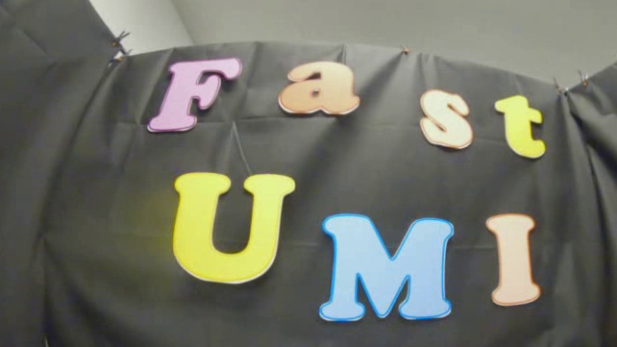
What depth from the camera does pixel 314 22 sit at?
90.56 inches

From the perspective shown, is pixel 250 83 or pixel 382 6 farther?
pixel 382 6

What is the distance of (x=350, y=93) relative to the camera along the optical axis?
3.239 feet

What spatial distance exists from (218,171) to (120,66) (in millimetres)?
842

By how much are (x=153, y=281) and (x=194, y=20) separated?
2635mm

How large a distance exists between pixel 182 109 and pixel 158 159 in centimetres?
22.1

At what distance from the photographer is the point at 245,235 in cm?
80.1

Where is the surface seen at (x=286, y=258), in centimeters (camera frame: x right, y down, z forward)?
(-6.1, 25.0, 78.1)

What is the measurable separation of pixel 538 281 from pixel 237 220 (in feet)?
3.084

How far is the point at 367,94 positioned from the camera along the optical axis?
0.989 meters

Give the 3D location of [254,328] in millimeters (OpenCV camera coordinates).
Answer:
(-156, 445, 696)

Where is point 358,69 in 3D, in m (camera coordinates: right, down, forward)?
(0.164, -0.424, 1.029)

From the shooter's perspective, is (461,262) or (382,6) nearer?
(461,262)

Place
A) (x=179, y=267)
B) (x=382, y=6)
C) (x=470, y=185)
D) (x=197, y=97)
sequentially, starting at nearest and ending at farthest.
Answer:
(x=179, y=267), (x=470, y=185), (x=197, y=97), (x=382, y=6)

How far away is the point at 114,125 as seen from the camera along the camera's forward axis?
965 mm

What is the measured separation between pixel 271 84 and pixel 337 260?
2.292 feet

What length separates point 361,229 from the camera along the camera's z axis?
0.811 metres

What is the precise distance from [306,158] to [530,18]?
7.692 ft

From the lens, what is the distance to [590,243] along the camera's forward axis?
2.222 feet

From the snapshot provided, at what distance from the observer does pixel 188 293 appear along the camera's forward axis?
0.727 meters

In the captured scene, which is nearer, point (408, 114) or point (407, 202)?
point (407, 202)

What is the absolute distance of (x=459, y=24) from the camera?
6.539ft

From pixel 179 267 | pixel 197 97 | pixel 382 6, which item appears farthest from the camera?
pixel 382 6
